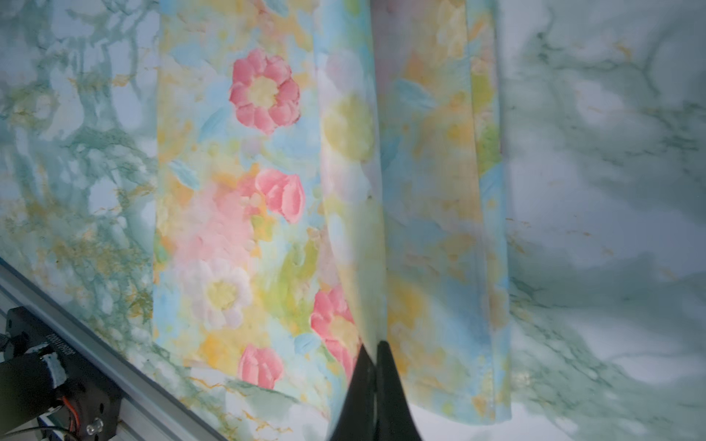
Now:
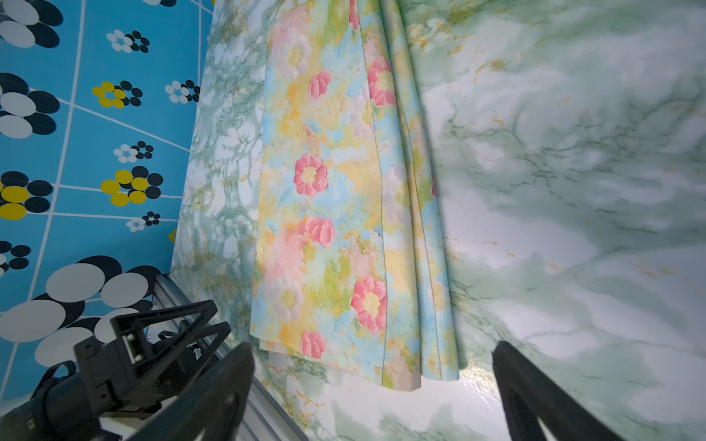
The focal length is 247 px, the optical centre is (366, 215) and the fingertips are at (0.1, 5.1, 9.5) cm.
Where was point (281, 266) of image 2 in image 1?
[208, 244]
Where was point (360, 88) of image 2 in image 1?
out of view
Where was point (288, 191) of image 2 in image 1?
[219, 115]
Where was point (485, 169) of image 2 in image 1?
[589, 123]
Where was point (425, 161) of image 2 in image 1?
[495, 96]
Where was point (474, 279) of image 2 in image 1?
[546, 280]
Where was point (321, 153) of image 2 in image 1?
[288, 55]
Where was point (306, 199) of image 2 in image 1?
[256, 136]
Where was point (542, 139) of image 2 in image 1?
[689, 89]
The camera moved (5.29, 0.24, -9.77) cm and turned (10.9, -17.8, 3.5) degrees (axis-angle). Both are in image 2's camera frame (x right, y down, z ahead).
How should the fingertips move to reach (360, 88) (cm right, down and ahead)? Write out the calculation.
In image 1: out of view, so can't triangulate
Estimated depth ≈ 23.2 cm
Right of the camera ≈ -0.6 cm
Down from the camera ≈ -11.2 cm
From the fingertips = (right, down, depth) − fingertips = (-0.6, -11.2, 23.2) − (0.1, 5.1, 9.5) = (-0.7, -16.3, 13.7) cm
Is that point where the fingertips would close? no
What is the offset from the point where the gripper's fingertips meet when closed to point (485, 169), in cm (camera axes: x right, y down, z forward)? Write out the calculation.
In image 1: (589, 123)
Lens distortion: small
Without the rotation = (589, 123) rotated by (-10.9, 17.8, -3.5) degrees = (753, 125)
Disparity in x = 753 − 485 = 268 px
Pixels from centre = 753 − 366 = 387 px
Depth = (focal length × move right − pixels from centre × move ahead) / disparity = (247 × 5.29 − 387 × (-9.77)) / 268 = (1306.63 − (-3780.99)) / 268 = 5087.62 / 268 = 19.0 cm
Right of the camera ≈ 9.1 cm
Down from the camera ≈ -3.3 cm
From the fingertips = (right, down, depth) − fingertips = (9.1, -3.3, 19.0) − (0.1, 5.1, 9.5) = (9.0, -8.4, 9.5) cm
Is that point where the fingertips would close? no
